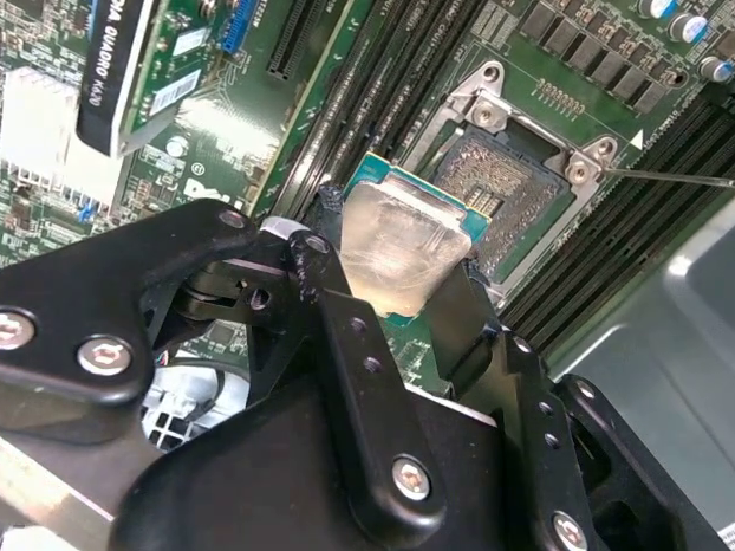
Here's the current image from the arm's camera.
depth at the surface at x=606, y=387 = 21.7 cm
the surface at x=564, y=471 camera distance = 7.9 cm
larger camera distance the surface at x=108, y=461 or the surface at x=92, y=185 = the surface at x=92, y=185
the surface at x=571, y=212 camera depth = 19.9 cm
